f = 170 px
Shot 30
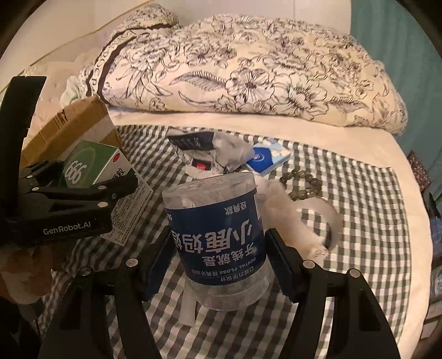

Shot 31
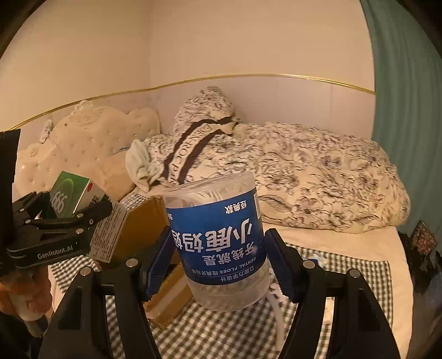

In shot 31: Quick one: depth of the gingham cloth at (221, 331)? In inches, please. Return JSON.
{"answer_in": 10.2}
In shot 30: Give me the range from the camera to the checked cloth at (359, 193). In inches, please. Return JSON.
{"answer_in": 8.1}
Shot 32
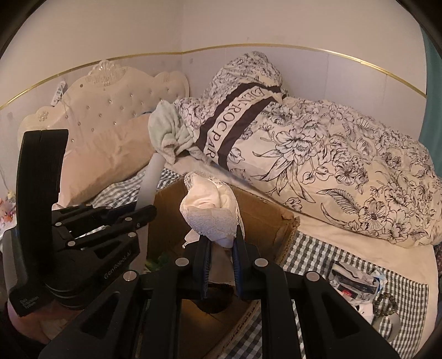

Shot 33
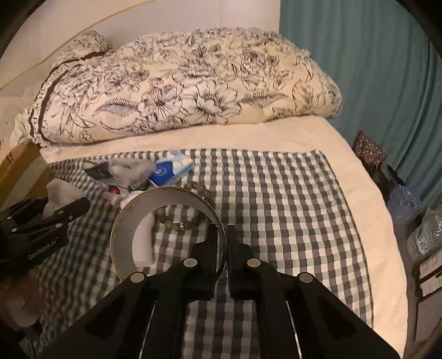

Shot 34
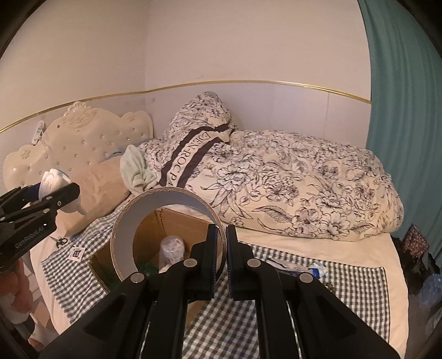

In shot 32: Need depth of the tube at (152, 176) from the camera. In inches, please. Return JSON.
{"answer_in": 7.5}
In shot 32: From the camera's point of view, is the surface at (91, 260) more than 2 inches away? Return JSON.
{"answer": true}
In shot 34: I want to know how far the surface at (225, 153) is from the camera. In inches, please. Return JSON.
{"answer_in": 26.0}
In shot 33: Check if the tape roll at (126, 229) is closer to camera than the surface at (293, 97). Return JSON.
{"answer": true}
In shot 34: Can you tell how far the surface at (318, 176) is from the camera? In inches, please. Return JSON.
{"answer_in": 24.0}
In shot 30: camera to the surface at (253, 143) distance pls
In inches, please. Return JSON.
{"answer_in": 11.7}
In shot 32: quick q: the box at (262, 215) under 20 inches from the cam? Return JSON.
{"answer": true}
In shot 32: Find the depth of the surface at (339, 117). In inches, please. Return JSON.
{"answer_in": 17.6}
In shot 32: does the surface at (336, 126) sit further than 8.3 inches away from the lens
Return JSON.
{"answer": true}
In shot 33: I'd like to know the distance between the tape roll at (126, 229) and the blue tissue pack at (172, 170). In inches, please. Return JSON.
{"answer_in": 5.7}
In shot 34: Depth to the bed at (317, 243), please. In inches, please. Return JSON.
{"answer_in": 19.7}
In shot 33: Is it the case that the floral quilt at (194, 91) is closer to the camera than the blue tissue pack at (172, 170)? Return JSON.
{"answer": false}
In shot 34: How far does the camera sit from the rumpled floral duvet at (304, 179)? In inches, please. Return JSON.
{"answer_in": 23.2}
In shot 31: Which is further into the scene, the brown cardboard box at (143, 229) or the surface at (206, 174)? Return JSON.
{"answer": "surface at (206, 174)"}
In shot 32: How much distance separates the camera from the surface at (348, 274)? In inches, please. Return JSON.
{"answer_in": 8.4}
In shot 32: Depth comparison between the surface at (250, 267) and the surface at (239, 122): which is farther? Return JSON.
{"answer": "surface at (239, 122)"}
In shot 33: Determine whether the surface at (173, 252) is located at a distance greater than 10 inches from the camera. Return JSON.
{"answer": false}
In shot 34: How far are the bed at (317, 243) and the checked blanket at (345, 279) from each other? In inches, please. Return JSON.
{"answer_in": 7.0}
